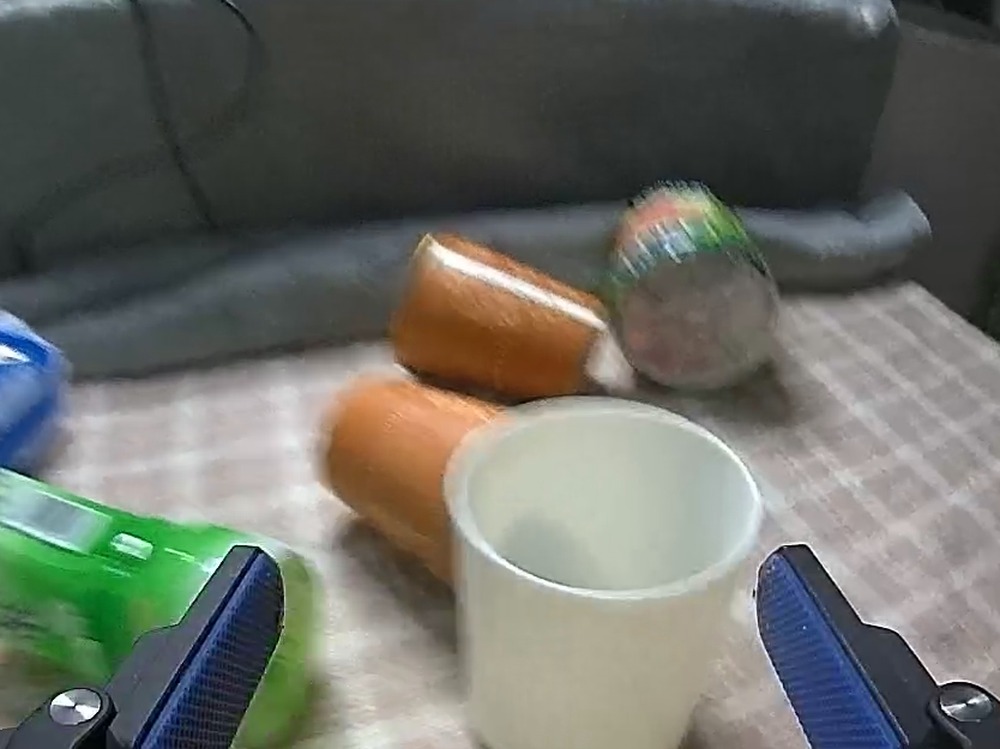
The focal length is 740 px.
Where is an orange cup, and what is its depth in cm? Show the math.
Pixel: (396, 471)
Opposite edges: (375, 531), (425, 385)
Size in the image = √((425 − 375)² + (531 − 385)²) = 154 px
Physical size ≈ 5.4 cm
Distance from the camera = focal length × physical size / size in the image = 740 × 5.4 / 154 = 25.9 cm
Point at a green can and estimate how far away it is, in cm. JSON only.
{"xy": [106, 579], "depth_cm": 17.4}
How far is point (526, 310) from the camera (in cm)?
32.5
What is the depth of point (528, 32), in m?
0.38
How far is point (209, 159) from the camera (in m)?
0.35
